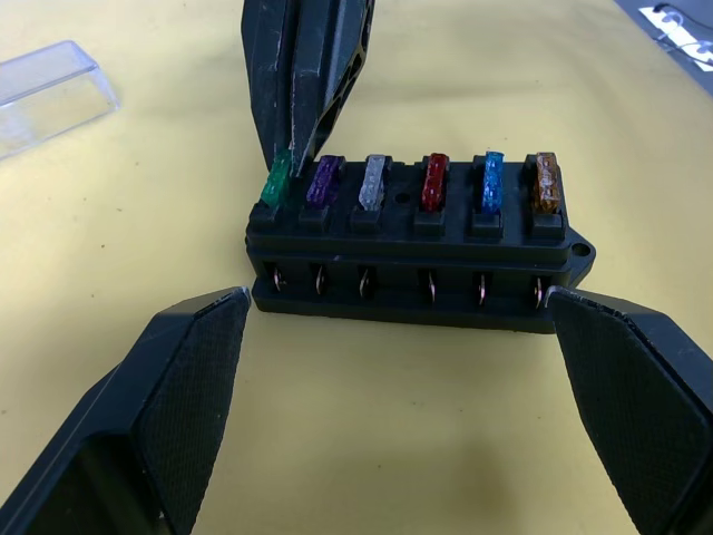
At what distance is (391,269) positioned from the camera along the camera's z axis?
0.123m

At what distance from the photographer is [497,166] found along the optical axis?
122 mm

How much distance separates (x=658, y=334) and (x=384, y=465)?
0.067 m

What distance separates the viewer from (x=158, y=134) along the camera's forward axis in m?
0.198

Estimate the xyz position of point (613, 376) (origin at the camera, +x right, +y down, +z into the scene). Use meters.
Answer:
(0.044, 0.020, 0.075)

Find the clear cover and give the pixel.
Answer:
(50, 94)

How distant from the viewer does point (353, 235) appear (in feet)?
0.395

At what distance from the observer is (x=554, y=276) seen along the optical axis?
0.379ft

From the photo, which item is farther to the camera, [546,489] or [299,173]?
[299,173]

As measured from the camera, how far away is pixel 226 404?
8.5 centimetres

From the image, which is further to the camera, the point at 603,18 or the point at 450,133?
the point at 603,18

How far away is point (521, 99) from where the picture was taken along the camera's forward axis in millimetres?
198

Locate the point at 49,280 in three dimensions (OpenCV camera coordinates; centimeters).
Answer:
(-10.6, 0.6, 15.0)

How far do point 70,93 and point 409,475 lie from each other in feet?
0.759

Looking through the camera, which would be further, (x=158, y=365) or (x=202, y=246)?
(x=202, y=246)

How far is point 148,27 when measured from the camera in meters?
0.264

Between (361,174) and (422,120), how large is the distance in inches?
2.90

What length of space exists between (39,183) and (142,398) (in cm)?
16.8
